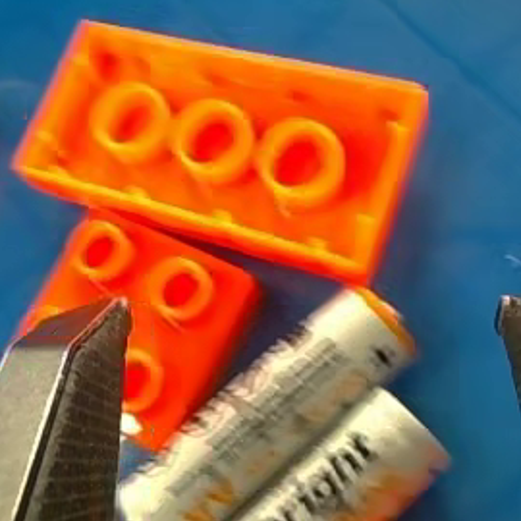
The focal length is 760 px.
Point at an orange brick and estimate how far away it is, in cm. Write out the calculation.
Pixel: (271, 157)
Opposite edges: (51, 88), (402, 188)
Apparent size = sqrt((402 - 51)^2 + (188 - 88)^2) = 365 px
Physical size ≈ 6.5 cm
Distance from the camera = focal length * physical size / apparent size = 760 * 6.5 / 365 = 13.5 cm
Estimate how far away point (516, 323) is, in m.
0.100
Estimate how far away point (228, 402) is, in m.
0.119
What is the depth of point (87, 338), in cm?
8.8
